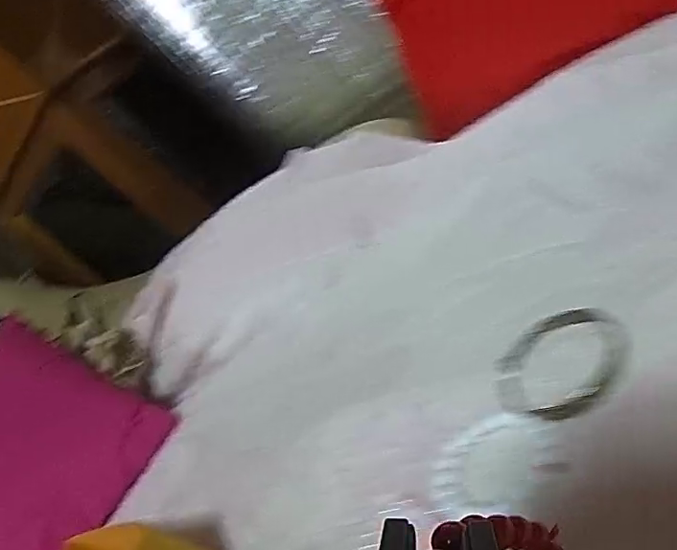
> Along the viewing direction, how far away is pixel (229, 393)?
0.586 metres
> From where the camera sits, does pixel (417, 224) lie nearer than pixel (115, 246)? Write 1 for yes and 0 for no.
1
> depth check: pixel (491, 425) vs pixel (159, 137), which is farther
Pixel (159, 137)
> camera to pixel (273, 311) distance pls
0.641 metres
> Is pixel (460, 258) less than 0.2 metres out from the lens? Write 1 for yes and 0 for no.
0
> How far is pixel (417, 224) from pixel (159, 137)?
0.697 metres
